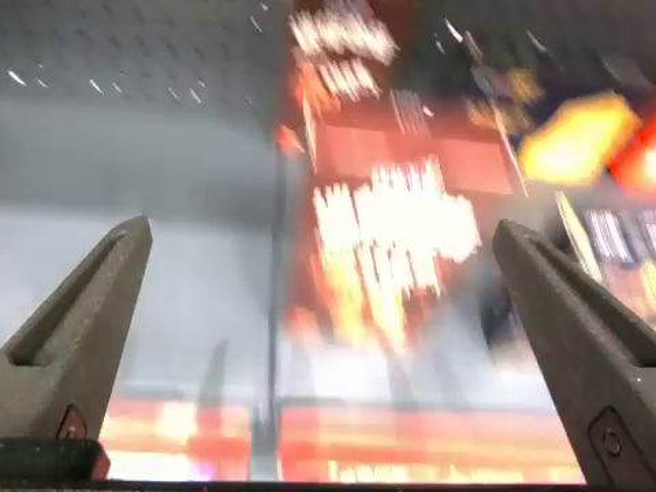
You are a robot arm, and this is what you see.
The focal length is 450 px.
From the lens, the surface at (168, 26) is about 35.6 cm away.
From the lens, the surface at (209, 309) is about 26.4 cm away.
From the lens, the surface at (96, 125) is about 35.5 cm away.
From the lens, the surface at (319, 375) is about 24.7 cm away.
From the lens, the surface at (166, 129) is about 36.3 cm away.
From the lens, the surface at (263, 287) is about 28.0 cm away.
